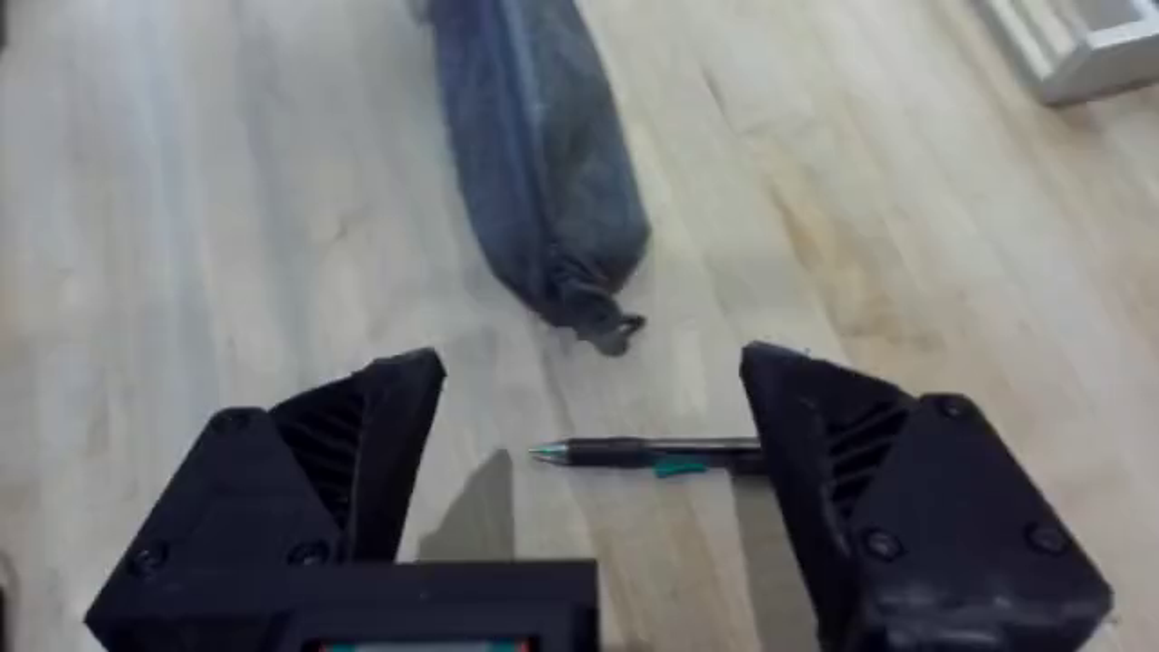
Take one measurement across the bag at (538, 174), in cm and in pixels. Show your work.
Physical size ≈ 7.8 cm
Opposite edges: (464, 195), (624, 150)
Size in pixels = √((624 − 464)² + (195 − 150)²) = 166 px
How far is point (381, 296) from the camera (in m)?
0.324
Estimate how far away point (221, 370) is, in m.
0.313
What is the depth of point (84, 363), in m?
0.316
